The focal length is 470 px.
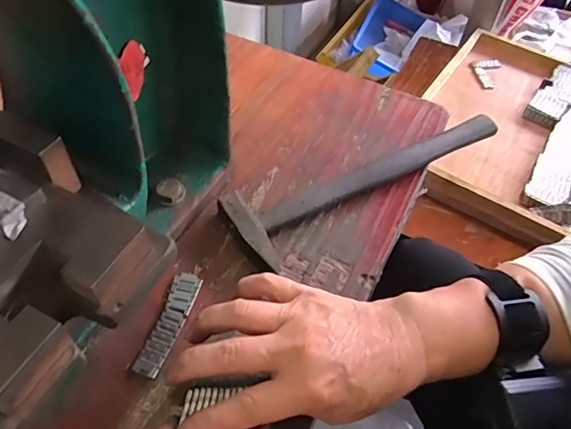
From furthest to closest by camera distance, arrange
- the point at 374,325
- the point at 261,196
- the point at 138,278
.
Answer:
1. the point at 261,196
2. the point at 374,325
3. the point at 138,278

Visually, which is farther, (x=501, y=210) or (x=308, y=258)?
(x=501, y=210)

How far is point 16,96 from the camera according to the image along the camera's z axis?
308 mm

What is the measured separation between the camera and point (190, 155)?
387 mm

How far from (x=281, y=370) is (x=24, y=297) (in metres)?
0.141

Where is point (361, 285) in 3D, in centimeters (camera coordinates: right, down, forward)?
(5.7, 5.3, 35.0)

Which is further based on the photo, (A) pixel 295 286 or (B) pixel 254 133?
(B) pixel 254 133

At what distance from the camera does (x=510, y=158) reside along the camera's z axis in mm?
706

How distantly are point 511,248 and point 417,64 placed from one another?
0.441 m

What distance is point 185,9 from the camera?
311 mm

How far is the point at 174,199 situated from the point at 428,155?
0.223 metres

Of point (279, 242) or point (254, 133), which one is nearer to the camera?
point (279, 242)

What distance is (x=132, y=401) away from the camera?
0.955 ft

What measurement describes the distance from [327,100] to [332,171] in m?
0.102

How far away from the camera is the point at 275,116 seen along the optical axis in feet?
1.509

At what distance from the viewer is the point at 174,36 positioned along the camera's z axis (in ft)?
1.068

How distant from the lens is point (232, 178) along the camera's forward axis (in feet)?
1.316

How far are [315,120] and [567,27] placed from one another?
5.669ft

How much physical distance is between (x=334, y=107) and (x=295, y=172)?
9.9cm

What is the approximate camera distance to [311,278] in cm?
35.1

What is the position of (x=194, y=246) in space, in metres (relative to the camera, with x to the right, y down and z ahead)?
(-0.070, 0.025, 0.361)

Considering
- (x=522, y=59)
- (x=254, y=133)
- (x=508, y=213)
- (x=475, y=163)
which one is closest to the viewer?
(x=254, y=133)

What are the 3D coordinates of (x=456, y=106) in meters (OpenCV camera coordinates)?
(0.289, -0.182, 0.790)
